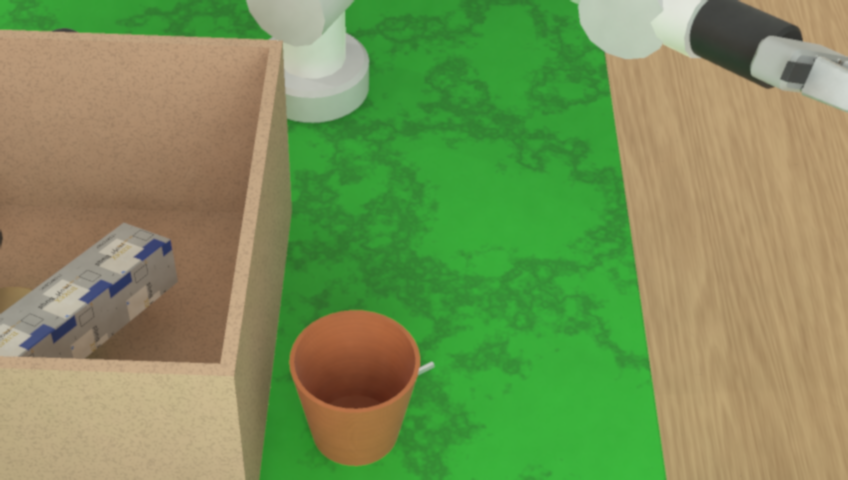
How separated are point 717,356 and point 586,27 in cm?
99.2

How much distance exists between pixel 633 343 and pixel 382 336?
0.20 m

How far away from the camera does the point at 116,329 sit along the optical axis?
92.6 cm

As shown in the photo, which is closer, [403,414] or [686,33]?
[403,414]

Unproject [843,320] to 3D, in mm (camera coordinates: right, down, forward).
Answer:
(628, 120, 2016)

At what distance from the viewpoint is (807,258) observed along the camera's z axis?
6.898 ft

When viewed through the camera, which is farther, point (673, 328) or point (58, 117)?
point (673, 328)

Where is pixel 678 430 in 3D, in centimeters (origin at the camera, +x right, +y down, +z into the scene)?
(35.3, 26.4, 186.7)

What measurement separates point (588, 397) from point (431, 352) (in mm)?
118

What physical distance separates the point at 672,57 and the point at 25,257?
163.7 centimetres

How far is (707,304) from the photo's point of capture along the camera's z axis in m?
2.03

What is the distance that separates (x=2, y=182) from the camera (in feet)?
3.44

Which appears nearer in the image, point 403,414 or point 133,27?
point 403,414

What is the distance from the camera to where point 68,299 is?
89.6 cm

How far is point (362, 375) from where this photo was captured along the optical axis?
93.5 centimetres

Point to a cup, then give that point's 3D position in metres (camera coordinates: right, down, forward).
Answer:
(355, 378), at (-0.048, 0.096, 0.937)

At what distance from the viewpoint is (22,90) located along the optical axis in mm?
980

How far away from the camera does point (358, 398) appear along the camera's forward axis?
3.098 ft
